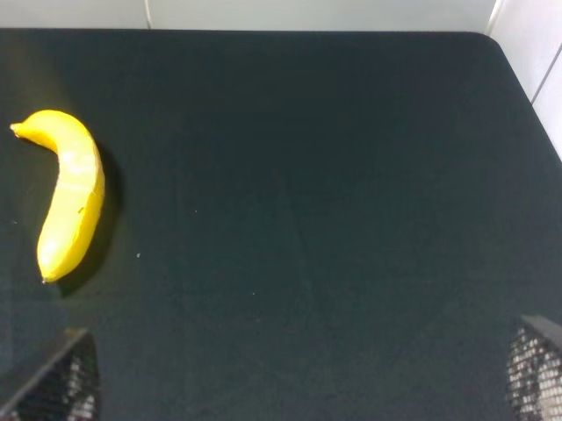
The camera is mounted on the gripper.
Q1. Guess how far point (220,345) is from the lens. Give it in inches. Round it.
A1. About 15in.

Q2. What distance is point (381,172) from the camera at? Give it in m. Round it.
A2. About 0.51m.

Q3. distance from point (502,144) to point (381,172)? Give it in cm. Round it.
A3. About 14cm.

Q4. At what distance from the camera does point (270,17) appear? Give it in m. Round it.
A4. About 0.64m.

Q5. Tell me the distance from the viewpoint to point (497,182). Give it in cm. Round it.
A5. About 51cm.

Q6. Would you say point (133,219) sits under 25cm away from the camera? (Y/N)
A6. N.

